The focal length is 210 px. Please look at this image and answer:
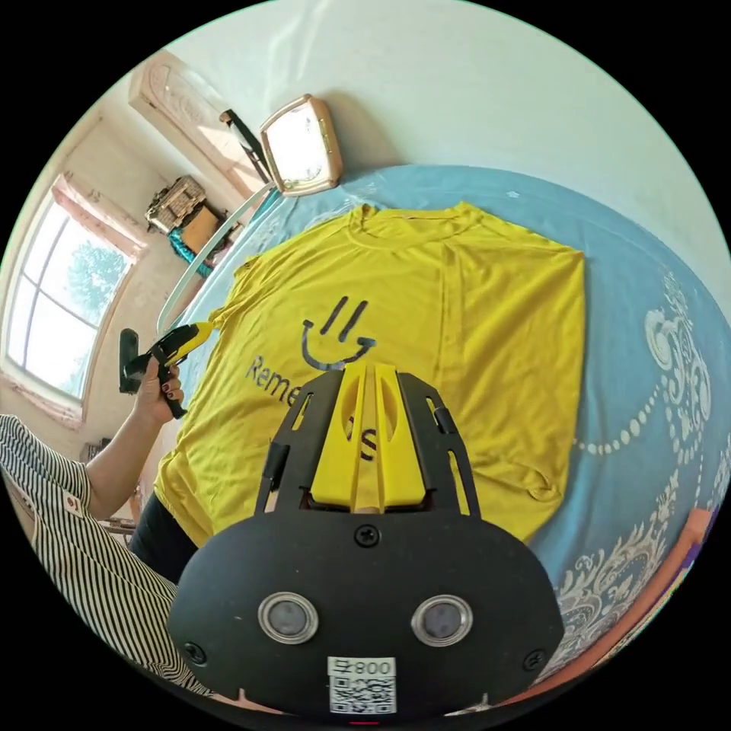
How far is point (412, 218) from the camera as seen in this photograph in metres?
0.401

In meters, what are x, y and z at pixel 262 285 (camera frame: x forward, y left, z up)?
(0.534, 0.303, 0.244)

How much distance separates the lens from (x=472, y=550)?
1.54 inches

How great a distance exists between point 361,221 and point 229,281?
0.582 meters

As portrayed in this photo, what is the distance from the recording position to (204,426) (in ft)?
1.415

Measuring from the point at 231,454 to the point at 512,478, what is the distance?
1.611 ft

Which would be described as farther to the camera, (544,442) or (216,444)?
(216,444)

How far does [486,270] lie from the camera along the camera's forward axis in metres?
0.289

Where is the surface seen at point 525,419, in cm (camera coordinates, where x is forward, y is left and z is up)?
(20.9, -18.6, -5.7)

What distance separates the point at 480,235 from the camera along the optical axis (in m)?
0.317

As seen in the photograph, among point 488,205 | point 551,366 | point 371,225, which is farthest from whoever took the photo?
point 371,225

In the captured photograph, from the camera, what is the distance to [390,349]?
311mm

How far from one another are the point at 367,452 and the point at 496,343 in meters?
0.222

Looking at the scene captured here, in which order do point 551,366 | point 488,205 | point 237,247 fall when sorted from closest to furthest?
1. point 551,366
2. point 488,205
3. point 237,247

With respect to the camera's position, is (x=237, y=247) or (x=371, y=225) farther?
(x=237, y=247)

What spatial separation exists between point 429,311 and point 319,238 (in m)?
0.409

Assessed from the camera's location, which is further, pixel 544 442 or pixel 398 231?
pixel 398 231

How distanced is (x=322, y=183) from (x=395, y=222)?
525mm

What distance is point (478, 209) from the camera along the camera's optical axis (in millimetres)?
332

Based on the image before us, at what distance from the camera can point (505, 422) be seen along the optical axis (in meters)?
0.218

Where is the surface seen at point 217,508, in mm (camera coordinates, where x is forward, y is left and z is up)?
(330, 324, -292)

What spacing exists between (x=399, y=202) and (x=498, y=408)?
1.749ft

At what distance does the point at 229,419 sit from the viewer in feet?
1.341
